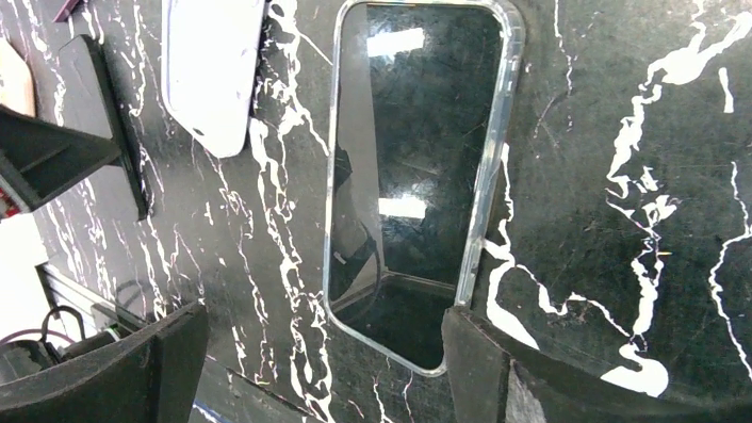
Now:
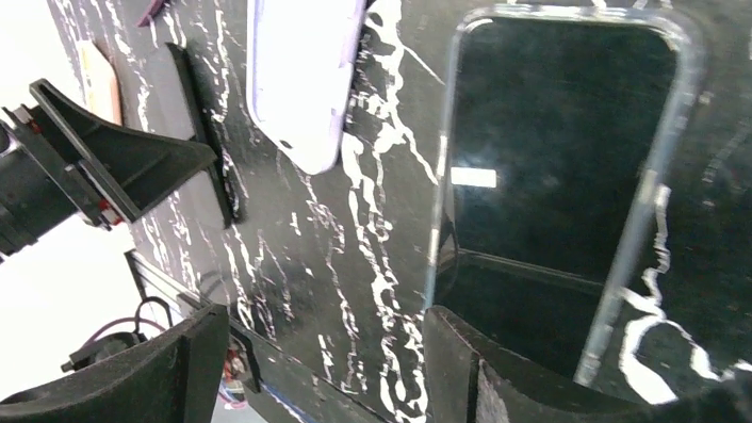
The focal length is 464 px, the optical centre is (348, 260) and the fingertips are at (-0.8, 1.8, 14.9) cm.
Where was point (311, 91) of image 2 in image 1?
[220, 76]
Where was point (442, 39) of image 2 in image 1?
[332, 26]
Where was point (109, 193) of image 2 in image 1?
[4, 178]
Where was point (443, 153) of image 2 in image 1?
[333, 128]
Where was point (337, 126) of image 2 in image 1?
[244, 110]
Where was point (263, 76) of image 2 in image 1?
[176, 65]
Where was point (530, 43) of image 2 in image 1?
[396, 24]
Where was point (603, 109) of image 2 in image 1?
[455, 77]
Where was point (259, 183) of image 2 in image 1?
[174, 176]
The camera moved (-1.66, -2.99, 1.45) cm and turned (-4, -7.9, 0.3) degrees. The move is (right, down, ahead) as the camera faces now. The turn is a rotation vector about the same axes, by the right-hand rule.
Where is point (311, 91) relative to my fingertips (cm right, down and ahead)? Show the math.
In image 1: (220, 76)
Lens distortion: small
Corrected for the turn = (220, 76) rotated by (4, 7.9, -0.3) degrees = (283, 44)
Parallax in y = 44 - 91 = -47 px
Pixels from centre = 44 - 260 = -216 px
Depth = (focal length · move down - pixels from centre · move ahead) / parallax = (464 · (-2.99) - (-216) · 1.45) / (-47) = (-1387.36 - (-313.2)) / (-47) = -1074.16 / (-47) = 22.9 cm
Right of the camera = (x - centre x) · depth / focal length = (311 - 348) · 22.9 / 464 = -1.8 cm
Down from the camera = (y - centre y) · depth / focal length = (91 - 260) · 22.9 / 464 = -8.3 cm
Offset = (right, down, depth) - fingertips = (-1.8, -8.3, 22.9) - (-0.8, 1.8, 14.9) = (-1.0, -10.1, 8.0) cm
Would closing now pinch that exact spot? no
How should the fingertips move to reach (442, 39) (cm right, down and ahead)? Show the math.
In image 1: (332, 26)
Lens distortion: small
Corrected for the turn = (332, 26) rotated by (4, 7.9, -0.3) degrees = (395, -18)
Parallax in y = -18 - 39 = -57 px
Pixels from centre = -18 - 260 = -278 px
Depth = (focal length · move down - pixels from centre · move ahead) / parallax = (464 · (-2.99) - (-278) · 1.45) / (-57) = (-1387.36 - (-403.1)) / (-57) = -984.26 / (-57) = 17.3 cm
Right of the camera = (x - centre x) · depth / focal length = (442 - 348) · 17.3 / 464 = 3.5 cm
Down from the camera = (y - centre y) · depth / focal length = (39 - 260) · 17.3 / 464 = -8.2 cm
Offset = (right, down, depth) - fingertips = (3.5, -8.2, 17.3) - (-0.8, 1.8, 14.9) = (4.3, -10.0, 2.4) cm
Would closing now pinch that exact spot? no
